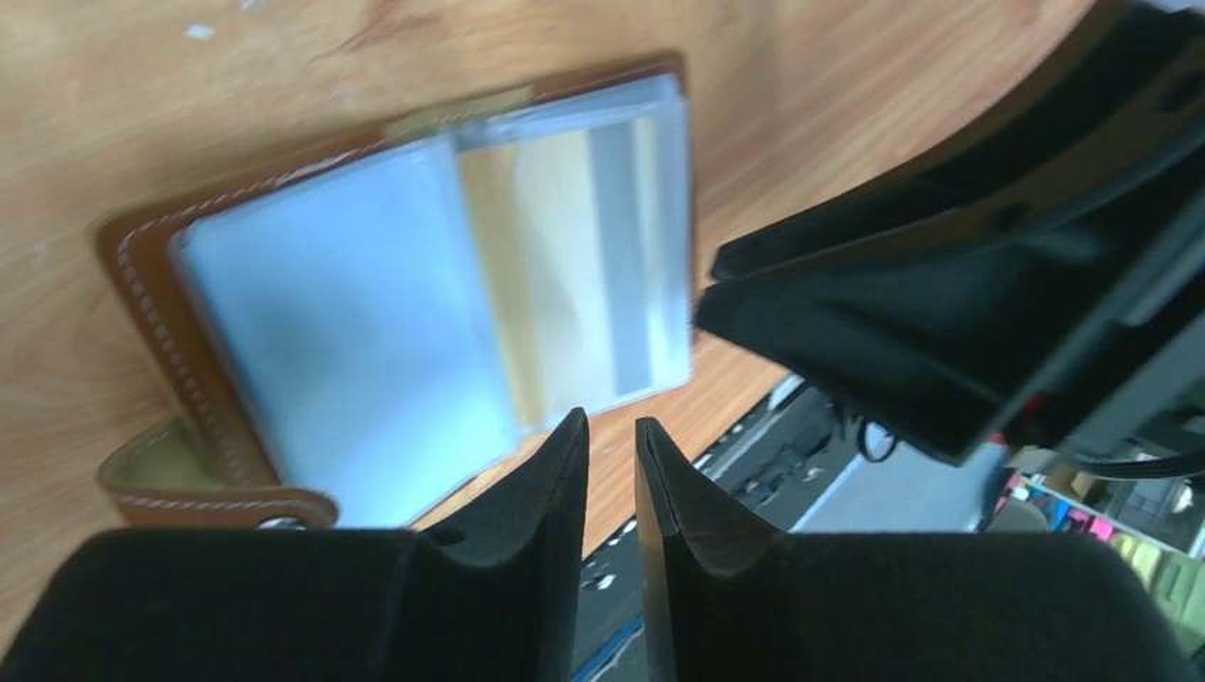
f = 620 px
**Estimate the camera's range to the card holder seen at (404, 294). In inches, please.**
Looks like 5.6 inches.

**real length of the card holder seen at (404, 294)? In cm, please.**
It measures roughly 13.7 centimeters.

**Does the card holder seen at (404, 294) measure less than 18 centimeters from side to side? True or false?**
true

